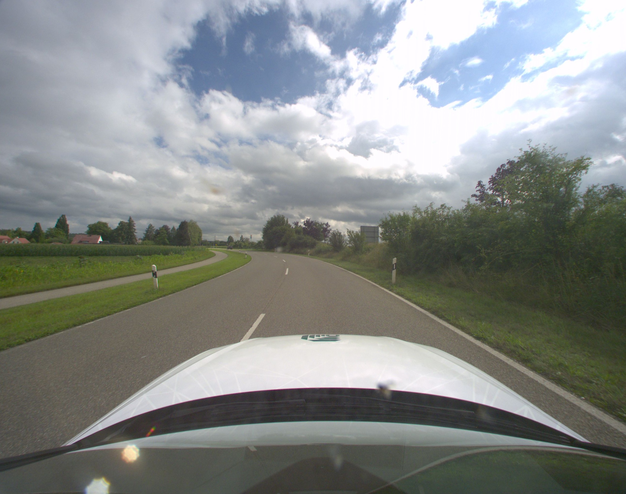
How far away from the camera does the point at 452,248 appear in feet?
32.5

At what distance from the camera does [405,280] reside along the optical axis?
33.1ft

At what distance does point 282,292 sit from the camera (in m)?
8.05

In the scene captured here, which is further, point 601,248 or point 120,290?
point 120,290

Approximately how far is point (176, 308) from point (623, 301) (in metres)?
9.58

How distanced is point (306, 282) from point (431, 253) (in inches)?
230

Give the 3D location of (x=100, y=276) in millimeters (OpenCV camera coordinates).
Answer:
(-12914, 1840, 13969)

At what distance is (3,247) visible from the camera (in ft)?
145

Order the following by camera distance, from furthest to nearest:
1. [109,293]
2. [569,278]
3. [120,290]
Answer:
[120,290]
[109,293]
[569,278]

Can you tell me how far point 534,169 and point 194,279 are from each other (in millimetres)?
13835

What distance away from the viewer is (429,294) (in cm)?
719

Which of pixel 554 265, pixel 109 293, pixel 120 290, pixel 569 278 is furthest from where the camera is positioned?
pixel 120 290

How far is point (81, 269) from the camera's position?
13843 mm

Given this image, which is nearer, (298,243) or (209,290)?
(209,290)

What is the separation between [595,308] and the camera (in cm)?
455

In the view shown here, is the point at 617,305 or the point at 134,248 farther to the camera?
the point at 134,248

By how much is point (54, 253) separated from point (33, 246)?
17.5 feet

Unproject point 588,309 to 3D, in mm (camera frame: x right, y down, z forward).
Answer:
(5307, 1234, 4587)

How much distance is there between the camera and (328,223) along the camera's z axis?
179ft

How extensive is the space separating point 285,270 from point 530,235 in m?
12.3

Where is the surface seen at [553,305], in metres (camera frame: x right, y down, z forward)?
(5.35, 1.33, 5.29)

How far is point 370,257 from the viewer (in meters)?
19.6

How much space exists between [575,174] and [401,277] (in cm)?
681
